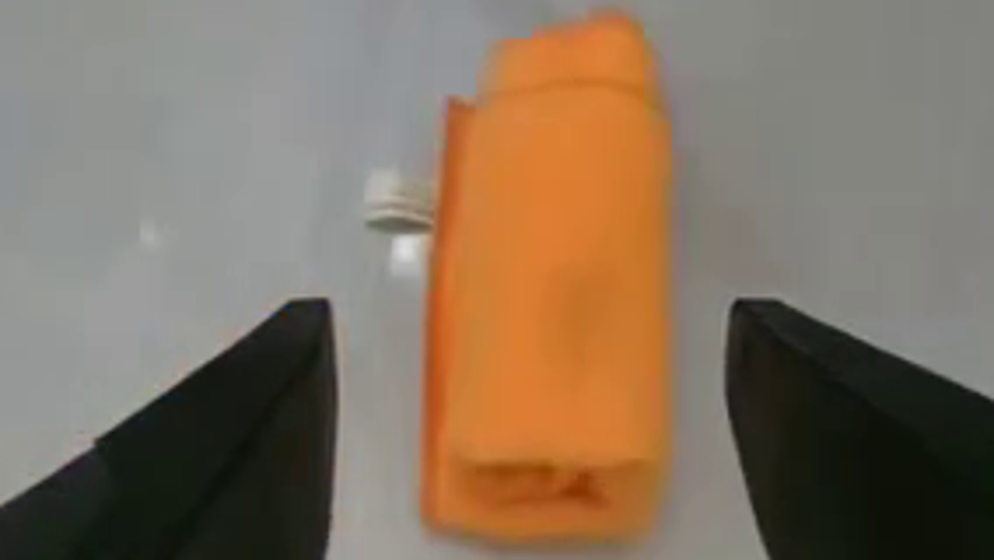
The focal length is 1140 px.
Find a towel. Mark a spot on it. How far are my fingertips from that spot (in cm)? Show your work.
Where the fingertips would meet: pixel (535, 374), depth ≈ 11.0 cm
Towel: pixel (547, 274), depth ≈ 32.4 cm
Ahead = object depth - fingertip depth = 32.4 - 11.0 = 21.4 cm
Right of the fingertips ≈ 2.3 cm
Down from the fingertips ≈ 0.9 cm
Distance = sqrt(ahead^2 + right^2 + down^2) = sqrt(21.4^2 + 2.3^2 + 0.9^2) = 21.5 cm
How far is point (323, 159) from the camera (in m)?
0.41
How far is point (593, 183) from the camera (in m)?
0.34
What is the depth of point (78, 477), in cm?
7.1
